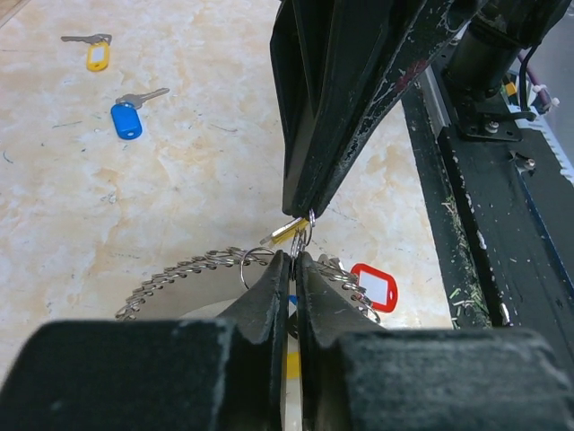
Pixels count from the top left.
Input: What is the lateral distance, with direction, from the gripper tips to the red plastic tag seen at 379,283 in cm?
Output: 6.5 cm to the right, approximately.
Input: What's the sideways correction so the jaws line up with the yellow plastic tag seen at 99,54 in cm?
Output: About 21.6 cm to the left.
Input: Ignoring left-right and up-down, how far ahead of the fingers along the tool axis is the blue-tagged key in cm?
Output: Looks like 19.9 cm.
Input: how much further does the gripper need to advance to be level with the red plastic tag seen at 379,283
Measure in cm.
Output: Still 5.0 cm.
Input: Does the blue-tagged key appear on the left or right relative to the tool tip?
Output: I'm going with left.
